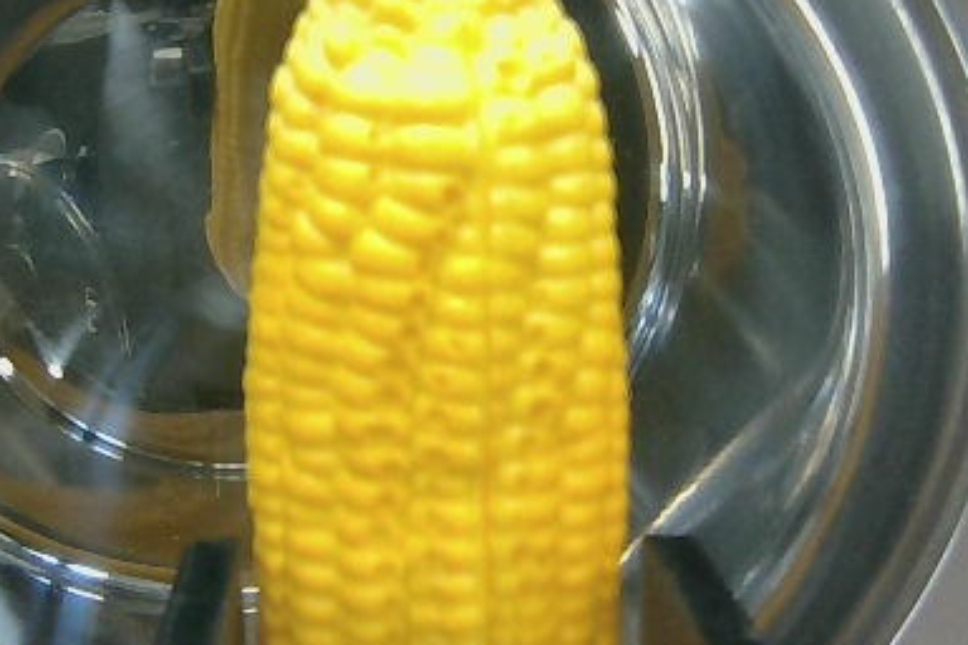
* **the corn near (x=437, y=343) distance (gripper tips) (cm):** 4.5
